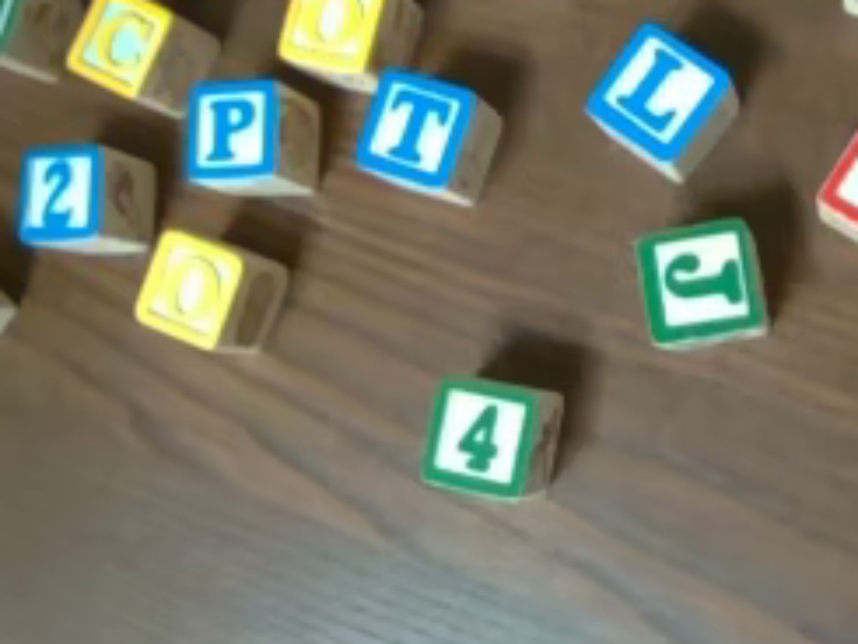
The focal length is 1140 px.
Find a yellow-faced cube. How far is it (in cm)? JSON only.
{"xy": [355, 19], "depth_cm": 33.7}
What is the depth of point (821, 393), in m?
0.321
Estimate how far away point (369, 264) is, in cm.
36.0
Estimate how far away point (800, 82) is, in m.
0.331
